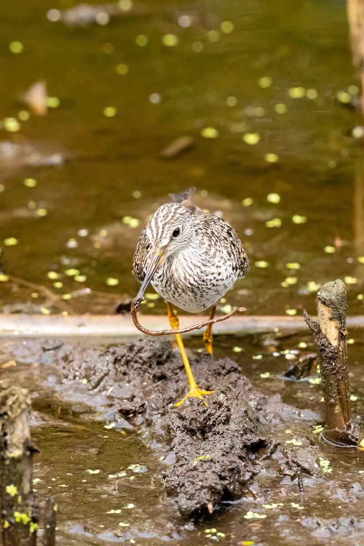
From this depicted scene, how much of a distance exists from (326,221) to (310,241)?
2.05ft

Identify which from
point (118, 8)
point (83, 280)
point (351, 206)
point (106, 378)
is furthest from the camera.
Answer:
point (118, 8)

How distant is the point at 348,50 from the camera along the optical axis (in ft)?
47.3

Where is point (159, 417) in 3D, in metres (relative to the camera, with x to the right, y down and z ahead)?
(-0.19, 1.19, 6.02)

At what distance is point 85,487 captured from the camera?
5.21m

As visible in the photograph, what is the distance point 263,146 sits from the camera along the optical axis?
1127 centimetres

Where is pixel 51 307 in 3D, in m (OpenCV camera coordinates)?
(-1.38, 0.37, 7.68)

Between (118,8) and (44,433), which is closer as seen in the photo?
(44,433)

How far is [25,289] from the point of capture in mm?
8008

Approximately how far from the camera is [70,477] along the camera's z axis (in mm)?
5344

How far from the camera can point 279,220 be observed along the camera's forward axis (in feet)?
30.9

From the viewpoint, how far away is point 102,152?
1126 centimetres

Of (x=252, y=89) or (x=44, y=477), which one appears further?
(x=252, y=89)

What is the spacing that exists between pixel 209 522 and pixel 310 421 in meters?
1.52

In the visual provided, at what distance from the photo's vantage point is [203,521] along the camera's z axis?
4.82 meters

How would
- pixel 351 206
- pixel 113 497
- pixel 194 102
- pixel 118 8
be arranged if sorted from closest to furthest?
pixel 113 497 → pixel 351 206 → pixel 194 102 → pixel 118 8

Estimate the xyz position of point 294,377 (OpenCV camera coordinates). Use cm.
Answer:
(102, 95, 661)

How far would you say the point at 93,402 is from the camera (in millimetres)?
6383

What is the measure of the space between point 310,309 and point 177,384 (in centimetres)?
191

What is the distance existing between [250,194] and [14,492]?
6.77 m

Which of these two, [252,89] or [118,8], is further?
[118,8]

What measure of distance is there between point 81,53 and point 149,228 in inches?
396

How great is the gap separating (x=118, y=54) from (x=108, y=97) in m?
2.13
